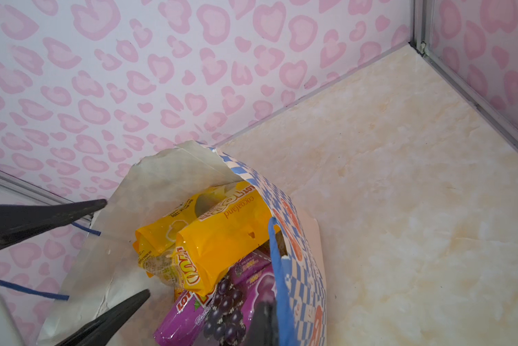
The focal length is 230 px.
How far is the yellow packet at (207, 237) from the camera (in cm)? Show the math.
Real size ≈ 5.3 cm
Edge pixels: (193, 221), (231, 265)
Size in the image = √((231 - 193)² + (265 - 221)²) = 58 px
Distance = focal length · real size / size in the image = 230 · 5.3 / 58 = 21.0 cm
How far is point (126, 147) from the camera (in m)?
0.69
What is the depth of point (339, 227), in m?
0.41
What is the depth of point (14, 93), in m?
0.54
